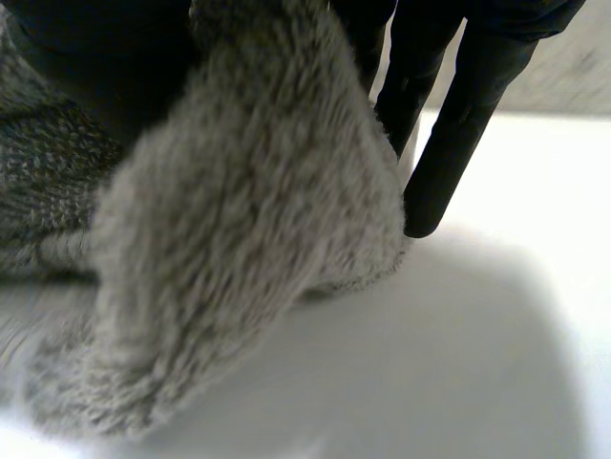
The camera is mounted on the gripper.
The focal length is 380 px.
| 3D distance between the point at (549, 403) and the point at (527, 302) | 9 centimetres |
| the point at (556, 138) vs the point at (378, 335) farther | the point at (556, 138) |
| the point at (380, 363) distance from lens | 33 centimetres |
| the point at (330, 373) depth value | 32 centimetres |
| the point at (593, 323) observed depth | 33 centimetres |
